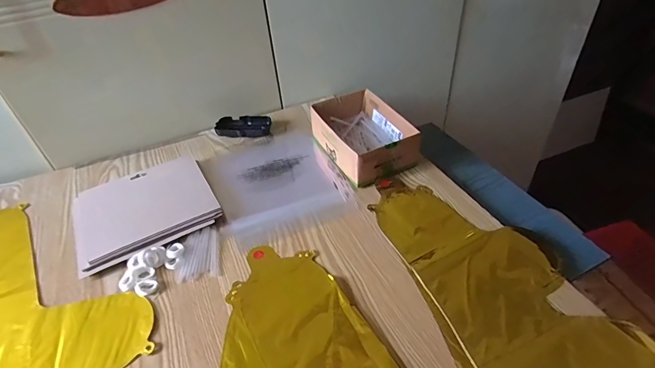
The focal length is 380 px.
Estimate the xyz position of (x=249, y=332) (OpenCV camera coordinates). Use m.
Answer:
(-0.094, 0.179, 0.461)

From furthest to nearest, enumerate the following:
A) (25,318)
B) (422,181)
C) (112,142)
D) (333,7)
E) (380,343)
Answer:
1. (333,7)
2. (112,142)
3. (422,181)
4. (25,318)
5. (380,343)

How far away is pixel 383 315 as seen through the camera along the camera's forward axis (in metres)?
0.470

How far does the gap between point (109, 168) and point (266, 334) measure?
0.489 meters

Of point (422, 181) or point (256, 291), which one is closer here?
point (256, 291)

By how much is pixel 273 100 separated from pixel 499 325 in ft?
2.026

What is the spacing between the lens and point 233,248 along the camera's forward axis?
0.562 m

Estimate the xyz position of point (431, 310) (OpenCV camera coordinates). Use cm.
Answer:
(12.8, 15.6, 47.0)

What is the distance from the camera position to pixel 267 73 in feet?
2.663

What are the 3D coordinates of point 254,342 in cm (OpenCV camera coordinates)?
(-8.6, 18.7, 45.1)

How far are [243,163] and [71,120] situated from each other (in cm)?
32.2

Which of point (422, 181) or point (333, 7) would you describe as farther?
point (333, 7)

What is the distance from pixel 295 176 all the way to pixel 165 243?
24.0 centimetres

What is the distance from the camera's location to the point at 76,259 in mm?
561

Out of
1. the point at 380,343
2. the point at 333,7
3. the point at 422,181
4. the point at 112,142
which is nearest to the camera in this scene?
the point at 380,343

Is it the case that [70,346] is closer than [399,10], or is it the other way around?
[70,346]

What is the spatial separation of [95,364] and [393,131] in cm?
55.7

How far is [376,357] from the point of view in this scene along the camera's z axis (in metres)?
0.427

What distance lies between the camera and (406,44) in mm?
934

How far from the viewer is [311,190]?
0.652 metres

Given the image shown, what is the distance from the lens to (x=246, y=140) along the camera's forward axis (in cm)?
78.3

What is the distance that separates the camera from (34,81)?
640 mm

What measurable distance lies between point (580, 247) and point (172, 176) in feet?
2.160
